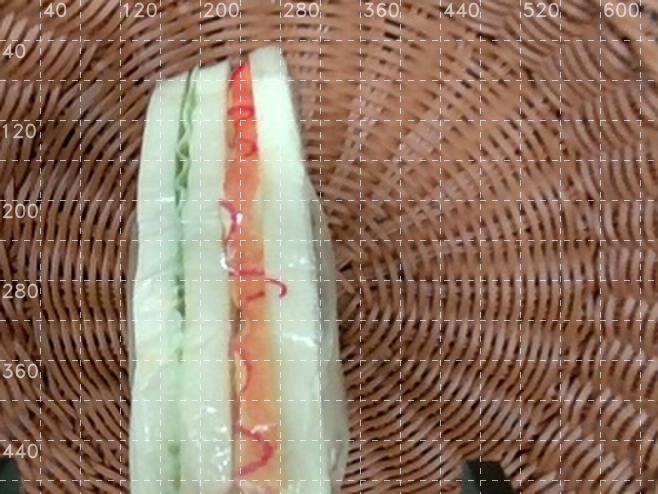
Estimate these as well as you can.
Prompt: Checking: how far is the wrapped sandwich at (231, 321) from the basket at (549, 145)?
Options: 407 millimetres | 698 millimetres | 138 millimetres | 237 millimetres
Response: 138 millimetres

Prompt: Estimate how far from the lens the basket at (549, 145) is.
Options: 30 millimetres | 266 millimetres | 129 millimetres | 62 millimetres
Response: 266 millimetres

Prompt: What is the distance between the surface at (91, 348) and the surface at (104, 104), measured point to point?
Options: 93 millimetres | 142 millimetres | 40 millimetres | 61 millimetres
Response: 93 millimetres

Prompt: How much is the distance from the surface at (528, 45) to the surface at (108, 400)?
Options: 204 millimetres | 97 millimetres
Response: 204 millimetres

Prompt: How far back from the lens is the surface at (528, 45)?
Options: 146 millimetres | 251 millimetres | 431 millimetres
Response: 251 millimetres

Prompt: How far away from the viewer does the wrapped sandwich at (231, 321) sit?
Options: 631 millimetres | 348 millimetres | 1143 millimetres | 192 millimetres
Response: 192 millimetres

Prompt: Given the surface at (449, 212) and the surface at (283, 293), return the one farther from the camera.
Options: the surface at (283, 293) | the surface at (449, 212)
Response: the surface at (449, 212)

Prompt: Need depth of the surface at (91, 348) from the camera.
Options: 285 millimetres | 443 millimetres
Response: 285 millimetres

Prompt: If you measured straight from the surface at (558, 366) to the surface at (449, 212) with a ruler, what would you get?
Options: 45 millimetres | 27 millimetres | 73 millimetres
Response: 73 millimetres

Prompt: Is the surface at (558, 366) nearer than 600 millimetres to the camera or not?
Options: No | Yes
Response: Yes

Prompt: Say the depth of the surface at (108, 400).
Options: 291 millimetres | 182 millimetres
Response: 291 millimetres

